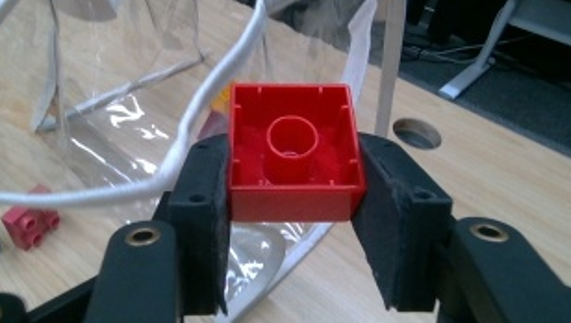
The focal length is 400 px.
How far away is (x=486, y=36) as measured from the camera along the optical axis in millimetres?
1938

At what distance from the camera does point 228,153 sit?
0.326 feet

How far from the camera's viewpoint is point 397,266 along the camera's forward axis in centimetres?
8.0

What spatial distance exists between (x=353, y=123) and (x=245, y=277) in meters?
0.186

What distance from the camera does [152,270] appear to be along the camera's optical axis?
0.060 m

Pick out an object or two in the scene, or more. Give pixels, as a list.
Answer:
- red brick (291, 153)

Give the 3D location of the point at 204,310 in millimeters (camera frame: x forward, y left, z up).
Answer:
(79, 16, -29)

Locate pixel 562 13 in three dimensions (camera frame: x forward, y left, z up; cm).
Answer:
(162.7, -109.2, 58.5)

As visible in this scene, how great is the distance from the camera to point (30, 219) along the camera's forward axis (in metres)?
0.249

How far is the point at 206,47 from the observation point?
18.69 inches

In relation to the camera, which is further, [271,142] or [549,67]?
[549,67]

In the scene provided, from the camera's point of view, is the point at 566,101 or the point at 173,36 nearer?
the point at 173,36

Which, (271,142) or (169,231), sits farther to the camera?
(271,142)

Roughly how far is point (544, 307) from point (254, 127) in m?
0.093

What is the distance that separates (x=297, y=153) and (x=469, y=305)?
2.61 inches

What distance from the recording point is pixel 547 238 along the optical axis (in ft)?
1.116

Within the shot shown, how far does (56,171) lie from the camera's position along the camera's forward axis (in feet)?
1.026

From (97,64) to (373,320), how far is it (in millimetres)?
365
